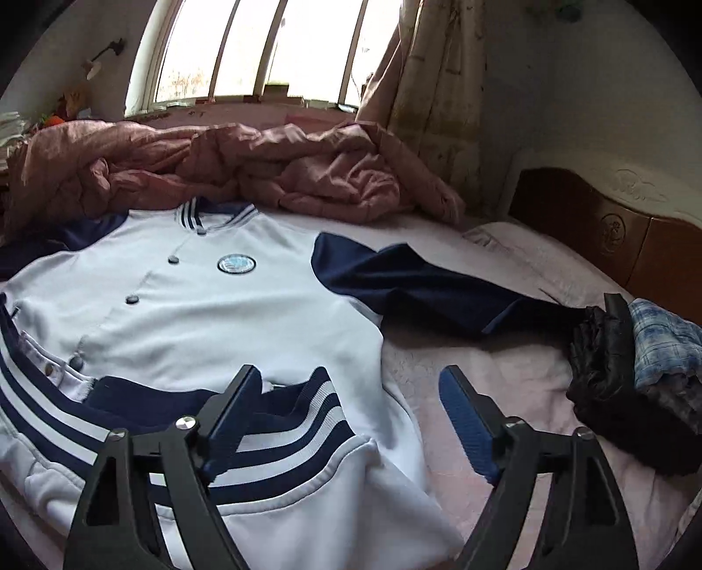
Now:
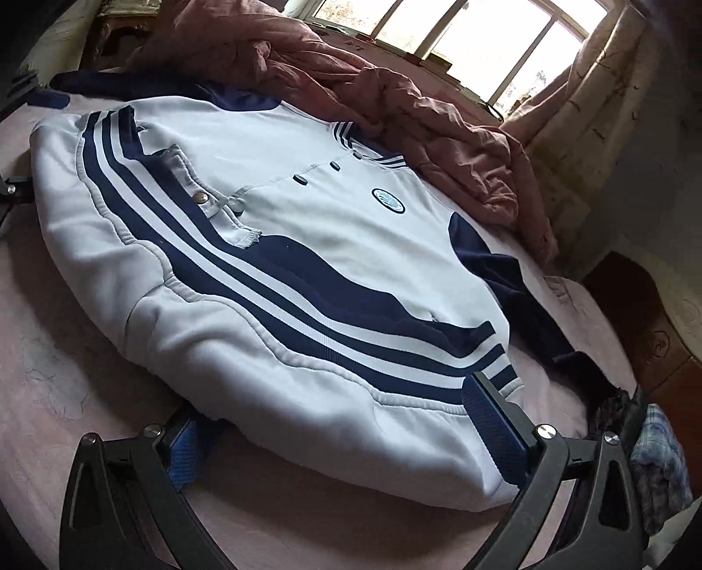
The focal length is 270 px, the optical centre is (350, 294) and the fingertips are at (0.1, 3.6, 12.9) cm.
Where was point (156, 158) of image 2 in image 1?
[17, 348]
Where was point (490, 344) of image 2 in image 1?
[320, 399]
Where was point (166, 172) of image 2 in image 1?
[24, 358]
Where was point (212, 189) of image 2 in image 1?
[55, 357]
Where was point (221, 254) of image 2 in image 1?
[65, 417]
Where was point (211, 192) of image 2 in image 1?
[55, 360]
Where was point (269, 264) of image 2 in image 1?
[94, 412]
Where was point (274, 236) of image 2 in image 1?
[101, 379]
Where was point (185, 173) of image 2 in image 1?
[36, 353]
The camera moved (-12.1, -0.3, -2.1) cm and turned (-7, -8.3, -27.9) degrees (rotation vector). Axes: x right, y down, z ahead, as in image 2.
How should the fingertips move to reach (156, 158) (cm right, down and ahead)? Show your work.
Match in image 1: (17, 348)
Lens distortion: too large to triangulate
Estimated depth ≈ 13.9 cm
Right of the camera ≈ -14.1 cm
Down from the camera ≈ -9.9 cm
Offset = (right, down, depth) - fingertips = (-14.1, -9.9, 13.9) - (0.1, 3.6, 12.9) = (-14.2, -13.5, 1.0) cm
Would the fingertips close on that exact spot? no
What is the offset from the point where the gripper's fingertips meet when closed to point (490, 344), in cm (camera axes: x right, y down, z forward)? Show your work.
Match in image 1: (320, 399)
Lens distortion: too large to triangulate
Estimated depth ≈ 18.2 cm
Right of the camera ≈ 10.6 cm
Down from the camera ≈ 3.8 cm
Offset = (right, down, depth) - fingertips = (10.6, 3.8, 18.2) - (0.1, 3.6, 12.9) = (10.5, 0.2, 5.3) cm
Would the fingertips close on that exact spot? no
